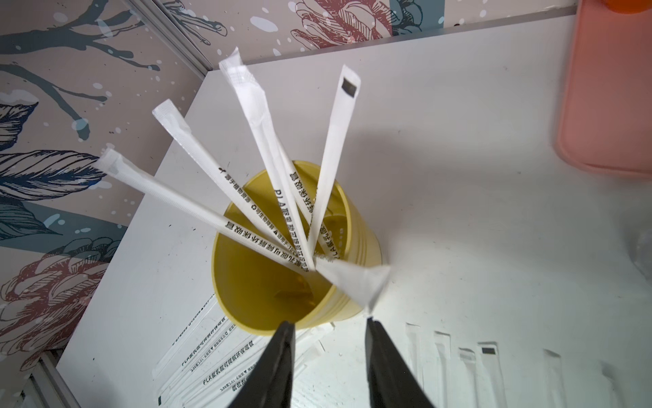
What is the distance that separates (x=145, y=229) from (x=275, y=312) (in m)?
0.467

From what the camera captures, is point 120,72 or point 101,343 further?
point 120,72

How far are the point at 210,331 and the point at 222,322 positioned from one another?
2.5cm

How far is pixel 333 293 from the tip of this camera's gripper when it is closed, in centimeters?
3.8

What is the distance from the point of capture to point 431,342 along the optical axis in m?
0.234

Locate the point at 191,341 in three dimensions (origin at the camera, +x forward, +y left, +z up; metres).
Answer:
(0.348, 0.207, -0.199)

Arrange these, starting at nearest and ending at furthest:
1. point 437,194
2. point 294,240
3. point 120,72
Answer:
1. point 294,240
2. point 437,194
3. point 120,72

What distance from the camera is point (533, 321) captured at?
0.690ft

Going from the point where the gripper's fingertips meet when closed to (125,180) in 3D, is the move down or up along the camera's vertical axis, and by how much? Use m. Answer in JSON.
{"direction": "up", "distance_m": 0.064}

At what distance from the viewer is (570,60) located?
26.8 cm

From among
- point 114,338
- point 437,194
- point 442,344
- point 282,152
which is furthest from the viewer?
point 114,338

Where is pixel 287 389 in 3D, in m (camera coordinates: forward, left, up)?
(0.080, 0.014, -0.061)

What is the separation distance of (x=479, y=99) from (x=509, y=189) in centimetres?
12.4

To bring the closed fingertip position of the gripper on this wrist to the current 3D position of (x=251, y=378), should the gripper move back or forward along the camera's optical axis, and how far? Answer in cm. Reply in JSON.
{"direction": "back", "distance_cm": 3.0}

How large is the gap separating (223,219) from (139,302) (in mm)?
396

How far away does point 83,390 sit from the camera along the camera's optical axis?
40.1cm

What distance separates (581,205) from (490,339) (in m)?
0.153

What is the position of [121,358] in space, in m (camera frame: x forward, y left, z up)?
(0.393, 0.354, -0.252)

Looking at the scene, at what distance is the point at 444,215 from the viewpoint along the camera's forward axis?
0.271 m

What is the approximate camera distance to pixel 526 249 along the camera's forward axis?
23.0 cm

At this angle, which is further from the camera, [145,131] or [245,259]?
[145,131]

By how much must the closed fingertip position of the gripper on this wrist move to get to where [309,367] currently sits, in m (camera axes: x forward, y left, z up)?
(0.176, 0.021, -0.132)

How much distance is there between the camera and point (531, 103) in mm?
276

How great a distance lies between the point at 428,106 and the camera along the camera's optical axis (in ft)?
1.081

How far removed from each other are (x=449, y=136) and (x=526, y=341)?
0.221 metres

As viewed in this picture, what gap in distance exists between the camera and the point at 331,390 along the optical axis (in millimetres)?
254

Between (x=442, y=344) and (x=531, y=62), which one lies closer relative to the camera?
(x=442, y=344)
